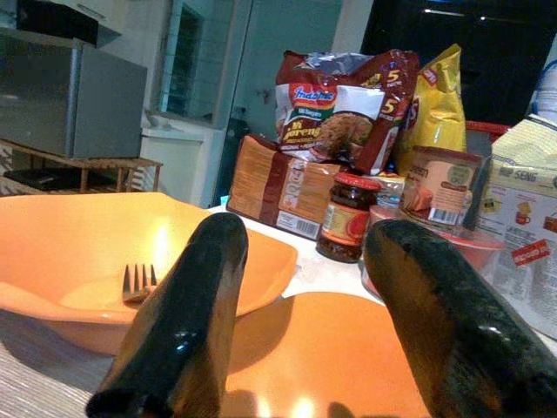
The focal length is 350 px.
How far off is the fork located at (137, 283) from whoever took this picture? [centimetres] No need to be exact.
26 centimeters from the camera.
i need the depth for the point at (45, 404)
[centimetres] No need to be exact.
Somewhere near 16 centimeters.
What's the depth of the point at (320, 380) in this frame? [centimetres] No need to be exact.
Approximately 21 centimeters.
